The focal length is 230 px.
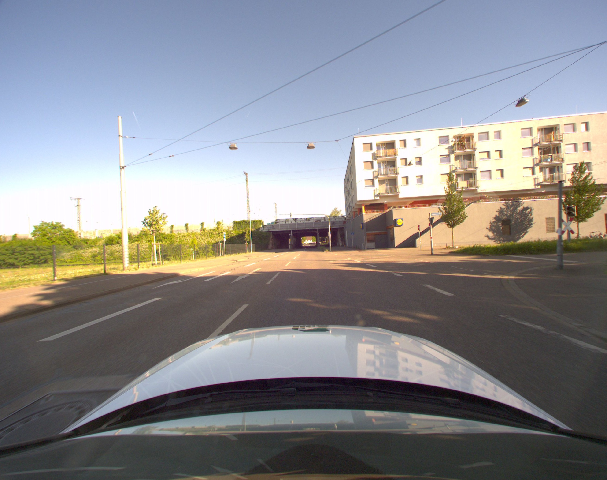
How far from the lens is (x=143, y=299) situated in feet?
24.2

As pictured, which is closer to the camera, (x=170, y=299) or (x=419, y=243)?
(x=170, y=299)

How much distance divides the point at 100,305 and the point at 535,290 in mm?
12626

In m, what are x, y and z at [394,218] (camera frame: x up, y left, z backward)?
(2.83, -12.30, -32.12)

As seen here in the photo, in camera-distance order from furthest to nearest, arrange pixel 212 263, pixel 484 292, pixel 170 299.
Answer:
pixel 212 263
pixel 170 299
pixel 484 292

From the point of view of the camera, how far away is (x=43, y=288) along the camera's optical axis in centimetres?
991

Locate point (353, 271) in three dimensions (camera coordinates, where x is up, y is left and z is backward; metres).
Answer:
(-1.56, -2.21, -11.08)

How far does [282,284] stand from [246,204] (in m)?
64.2

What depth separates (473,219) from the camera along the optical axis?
30.1 meters

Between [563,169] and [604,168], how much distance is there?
5.15 metres

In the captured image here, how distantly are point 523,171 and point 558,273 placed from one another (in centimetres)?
3443

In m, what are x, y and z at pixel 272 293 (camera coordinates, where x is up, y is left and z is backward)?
(-1.68, 1.07, -7.02)

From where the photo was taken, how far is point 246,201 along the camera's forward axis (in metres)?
69.2

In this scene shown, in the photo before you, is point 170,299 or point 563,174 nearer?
point 170,299

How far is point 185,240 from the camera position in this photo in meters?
62.4

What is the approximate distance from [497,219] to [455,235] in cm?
601

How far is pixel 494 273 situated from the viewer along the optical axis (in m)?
9.20

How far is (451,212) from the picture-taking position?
89.2ft

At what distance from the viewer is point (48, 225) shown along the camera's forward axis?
6296 cm

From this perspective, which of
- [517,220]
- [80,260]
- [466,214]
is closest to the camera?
[466,214]

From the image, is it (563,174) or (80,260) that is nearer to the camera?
(563,174)

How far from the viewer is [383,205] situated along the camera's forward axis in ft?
122

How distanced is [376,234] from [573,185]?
22813 millimetres
